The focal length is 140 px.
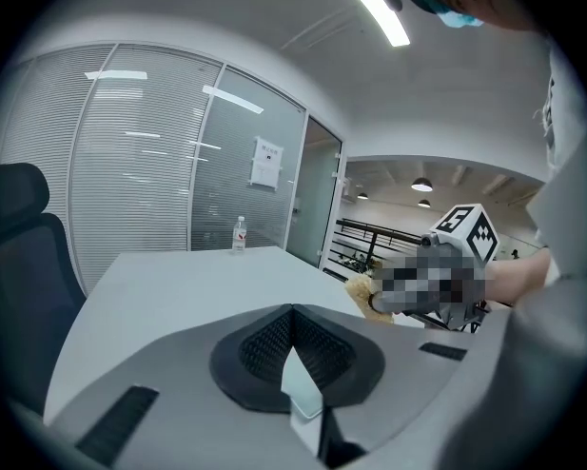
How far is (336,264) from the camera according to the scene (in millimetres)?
2518

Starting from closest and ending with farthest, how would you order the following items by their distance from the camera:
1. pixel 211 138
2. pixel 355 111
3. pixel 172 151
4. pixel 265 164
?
pixel 172 151 → pixel 211 138 → pixel 265 164 → pixel 355 111

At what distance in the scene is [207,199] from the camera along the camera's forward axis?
101.3 centimetres

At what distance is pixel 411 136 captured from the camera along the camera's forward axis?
129.5cm

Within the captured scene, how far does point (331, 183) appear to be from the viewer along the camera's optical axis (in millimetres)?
2102

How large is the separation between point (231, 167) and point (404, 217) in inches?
144.09

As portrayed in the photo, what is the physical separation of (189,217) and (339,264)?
223.8 centimetres

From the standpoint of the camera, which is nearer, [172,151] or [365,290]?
[365,290]

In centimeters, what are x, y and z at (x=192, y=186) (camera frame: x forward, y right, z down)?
(90.8, -75.3, -36.8)

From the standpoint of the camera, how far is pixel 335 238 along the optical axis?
292.9cm

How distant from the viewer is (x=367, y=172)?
301.4 centimetres

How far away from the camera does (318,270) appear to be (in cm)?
69.7

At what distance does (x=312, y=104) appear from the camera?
1373 mm

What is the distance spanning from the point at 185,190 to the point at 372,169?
133.09 inches

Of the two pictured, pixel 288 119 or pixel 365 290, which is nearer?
pixel 365 290

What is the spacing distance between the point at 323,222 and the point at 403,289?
7.010 ft

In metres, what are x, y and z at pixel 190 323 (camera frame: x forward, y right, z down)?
(0.262, -0.242, 0.211)

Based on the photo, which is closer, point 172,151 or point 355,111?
point 172,151

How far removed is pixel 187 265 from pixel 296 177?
1.369m

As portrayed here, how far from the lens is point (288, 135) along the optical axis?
132.5 centimetres

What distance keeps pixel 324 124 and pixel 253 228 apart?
162.8 centimetres

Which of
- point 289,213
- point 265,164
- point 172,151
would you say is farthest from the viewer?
point 289,213

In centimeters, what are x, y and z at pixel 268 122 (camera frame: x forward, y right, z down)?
(114.7, -23.3, -107.9)
